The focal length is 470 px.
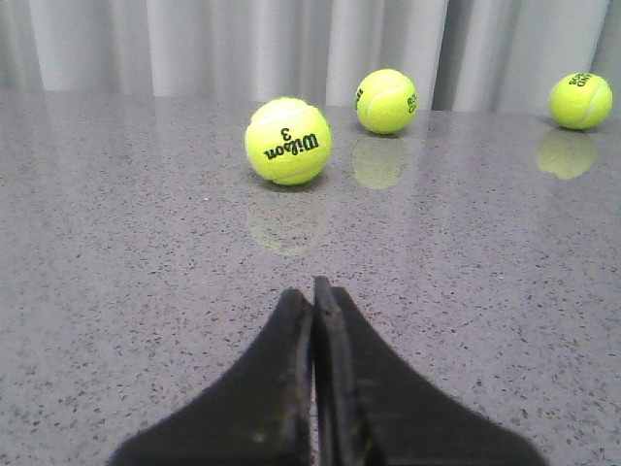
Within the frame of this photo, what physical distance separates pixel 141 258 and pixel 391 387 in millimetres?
245

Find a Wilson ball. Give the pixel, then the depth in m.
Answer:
(288, 141), 0.365 m

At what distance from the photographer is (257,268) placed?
28.2cm

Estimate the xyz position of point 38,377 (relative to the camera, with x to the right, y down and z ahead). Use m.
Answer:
(-0.114, 0.069, 0.201)

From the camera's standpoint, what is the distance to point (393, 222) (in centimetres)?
34.1

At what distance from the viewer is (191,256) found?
29.1 centimetres

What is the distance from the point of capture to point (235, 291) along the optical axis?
0.26 metres

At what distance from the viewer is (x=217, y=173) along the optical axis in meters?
0.42

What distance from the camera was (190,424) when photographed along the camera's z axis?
0.06 meters

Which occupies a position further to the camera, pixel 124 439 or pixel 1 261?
pixel 1 261

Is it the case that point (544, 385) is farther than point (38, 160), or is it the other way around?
point (38, 160)

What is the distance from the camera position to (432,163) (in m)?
0.46

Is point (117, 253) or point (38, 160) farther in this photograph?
point (38, 160)

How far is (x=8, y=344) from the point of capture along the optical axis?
218mm

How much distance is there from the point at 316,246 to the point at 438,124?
1.149 ft

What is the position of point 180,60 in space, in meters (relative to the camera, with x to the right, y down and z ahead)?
(-0.176, -0.204, 0.646)

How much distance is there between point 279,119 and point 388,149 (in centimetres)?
16.4

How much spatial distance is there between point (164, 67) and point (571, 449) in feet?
2.02
